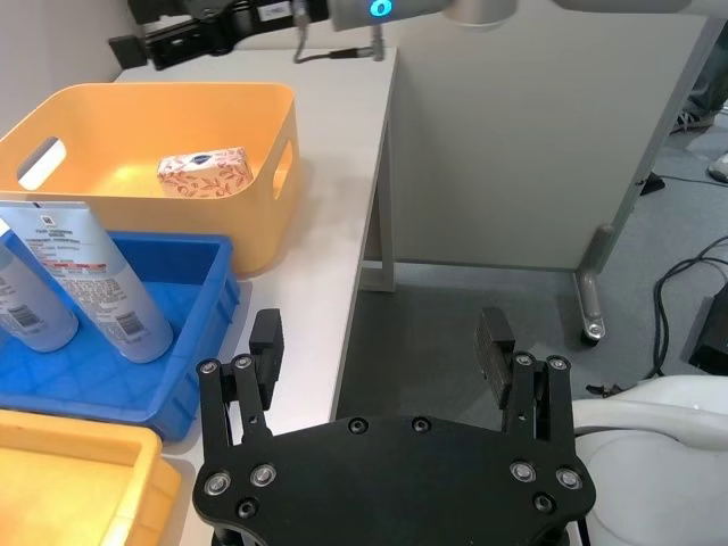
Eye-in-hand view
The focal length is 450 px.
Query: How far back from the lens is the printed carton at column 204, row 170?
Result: Roughly 445 mm from the viewpoint.
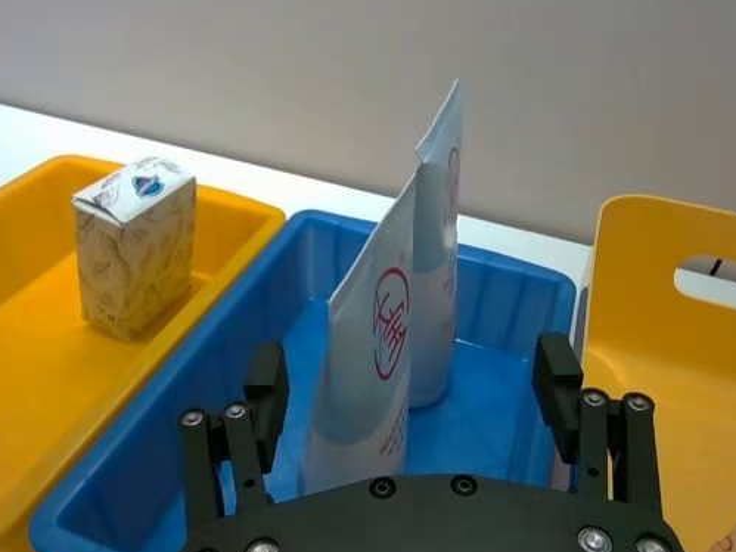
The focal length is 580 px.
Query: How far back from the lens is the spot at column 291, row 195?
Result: Roughly 516 mm from the viewpoint.
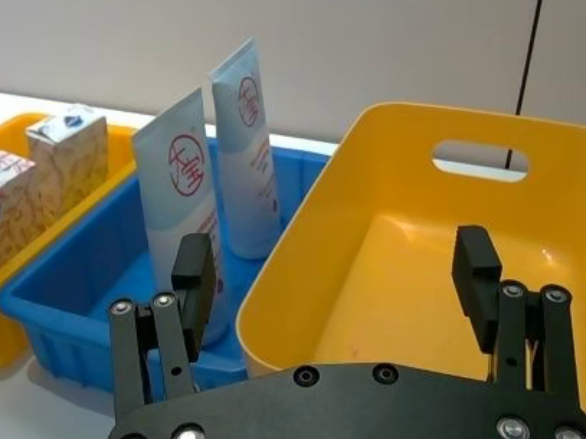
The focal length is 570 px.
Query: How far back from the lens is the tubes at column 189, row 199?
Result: Roughly 336 mm from the viewpoint.
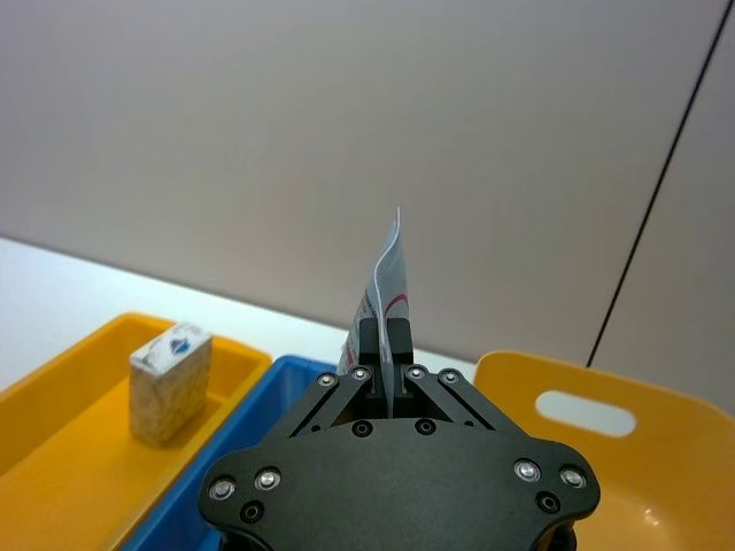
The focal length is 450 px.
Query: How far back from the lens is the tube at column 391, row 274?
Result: Roughly 168 mm from the viewpoint.
